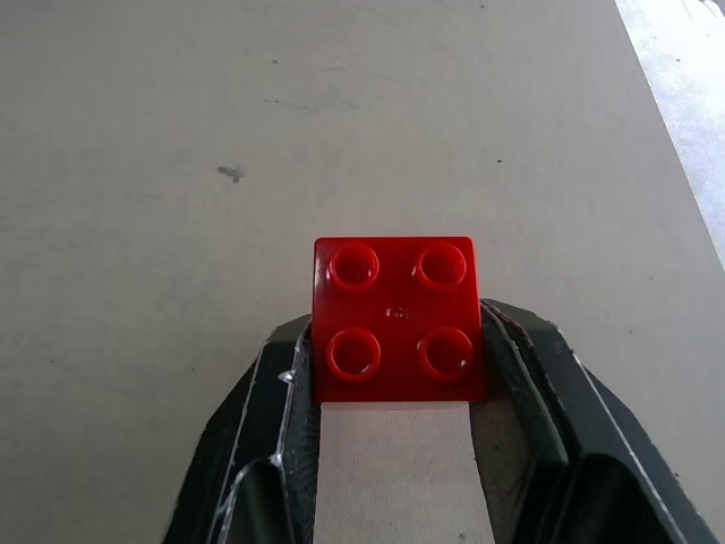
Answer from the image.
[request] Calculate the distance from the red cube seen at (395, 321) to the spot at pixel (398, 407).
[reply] Approximately 0.9 inches.
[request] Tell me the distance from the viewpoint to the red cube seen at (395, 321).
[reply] Approximately 3.2 inches.
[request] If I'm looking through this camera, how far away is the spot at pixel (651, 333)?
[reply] Approximately 5.5 inches.
